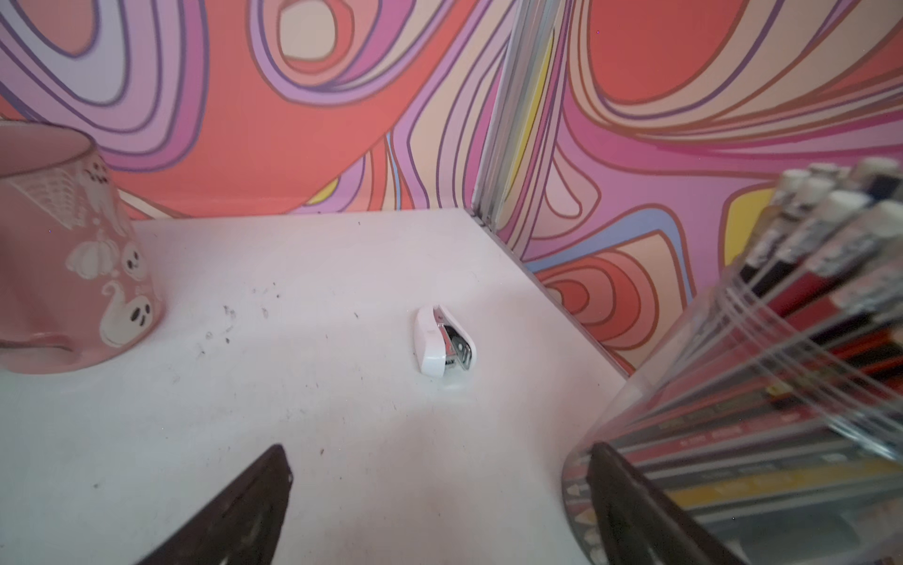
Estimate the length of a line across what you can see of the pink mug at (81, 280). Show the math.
Physical span ≈ 13.3 cm
Edges: (81, 133), (81, 367)
Apparent span = 367 - 133 = 234 px
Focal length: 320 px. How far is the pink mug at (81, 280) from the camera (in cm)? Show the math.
Depth = focal length × physical span / apparent span = 320 × 13.3 / 234 = 18.2 cm
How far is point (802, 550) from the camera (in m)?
0.107
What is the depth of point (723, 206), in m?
0.249
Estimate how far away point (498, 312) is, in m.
0.310
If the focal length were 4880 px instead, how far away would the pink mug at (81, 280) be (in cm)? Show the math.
Depth = focal length × physical span / apparent span = 4880 × 13.3 / 234 = 277.4 cm
